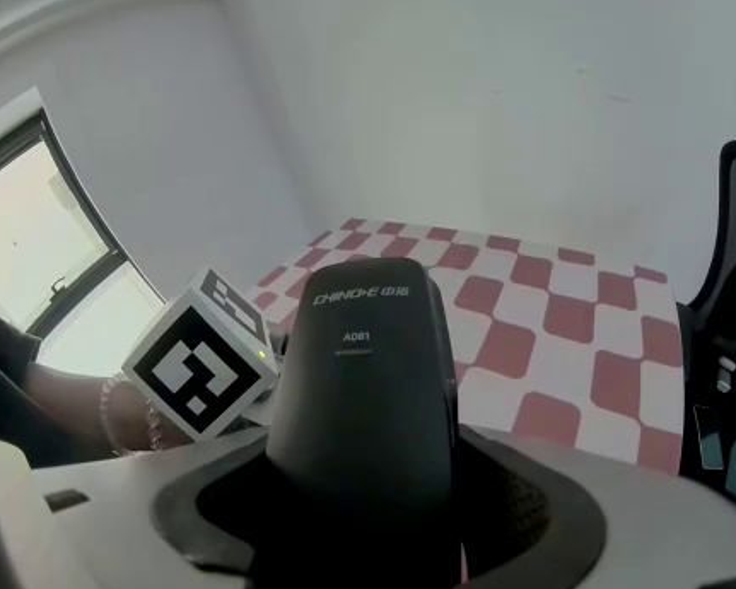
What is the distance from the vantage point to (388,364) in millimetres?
82

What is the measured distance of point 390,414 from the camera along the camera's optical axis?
7.4 cm

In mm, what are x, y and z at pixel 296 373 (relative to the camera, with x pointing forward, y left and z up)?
(88, 26, -28)

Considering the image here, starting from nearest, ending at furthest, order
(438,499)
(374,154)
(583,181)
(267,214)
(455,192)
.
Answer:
(438,499), (583,181), (455,192), (374,154), (267,214)

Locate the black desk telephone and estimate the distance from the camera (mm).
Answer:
(364, 390), 78 mm

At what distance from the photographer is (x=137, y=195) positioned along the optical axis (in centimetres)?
95.8

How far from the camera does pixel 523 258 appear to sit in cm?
42.9

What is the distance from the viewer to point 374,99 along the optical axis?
933 millimetres

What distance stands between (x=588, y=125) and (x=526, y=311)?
76.7cm

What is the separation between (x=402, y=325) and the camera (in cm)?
9.1

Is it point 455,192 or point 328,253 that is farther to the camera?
point 455,192

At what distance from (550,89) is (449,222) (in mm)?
669

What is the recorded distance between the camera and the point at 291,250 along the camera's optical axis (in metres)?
1.708

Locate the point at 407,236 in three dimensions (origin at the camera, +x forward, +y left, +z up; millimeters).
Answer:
(590, -91, 136)

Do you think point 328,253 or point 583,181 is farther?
point 583,181

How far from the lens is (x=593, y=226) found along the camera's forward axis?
2.490 ft

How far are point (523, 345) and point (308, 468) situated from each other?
1.064 ft

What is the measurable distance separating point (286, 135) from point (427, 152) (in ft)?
2.849
